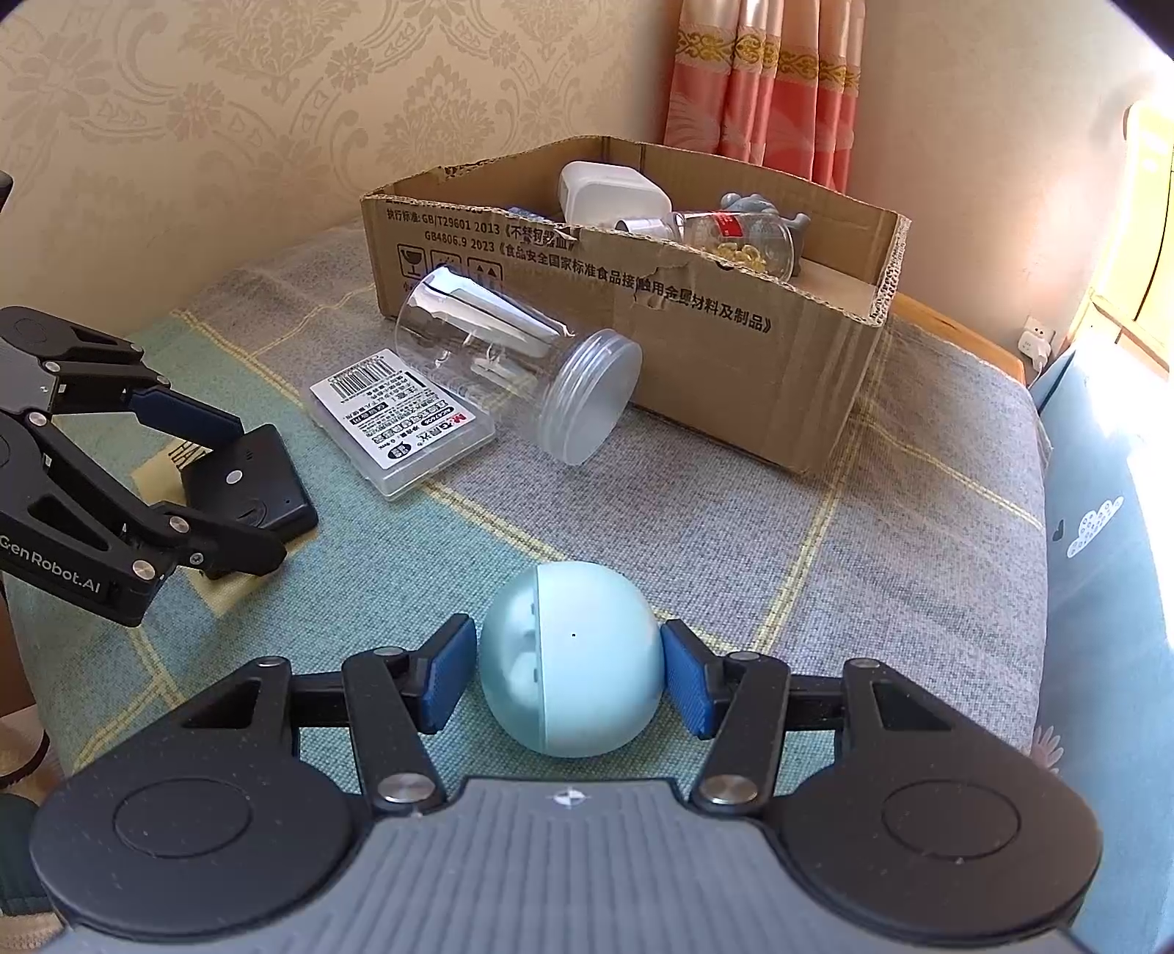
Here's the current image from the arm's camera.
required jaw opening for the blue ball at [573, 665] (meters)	0.045
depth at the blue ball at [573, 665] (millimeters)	119
